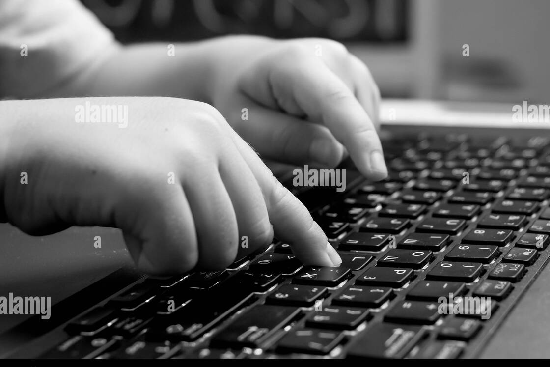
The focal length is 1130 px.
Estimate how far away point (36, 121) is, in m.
0.364
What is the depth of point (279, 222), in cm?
37.2
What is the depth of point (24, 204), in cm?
36.2
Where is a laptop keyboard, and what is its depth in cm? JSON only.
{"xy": [382, 268], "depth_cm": 36.0}
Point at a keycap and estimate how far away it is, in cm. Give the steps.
Position in the image: (255, 325)
Edges: (210, 343), (299, 308)
Apparent size = √((299 - 210)² + (343 - 308)²) = 96 px
True size ≈ 2.7 cm
Depth = focal length · true size / apparent size = 1130 · 2.7 / 96 = 31.8 cm
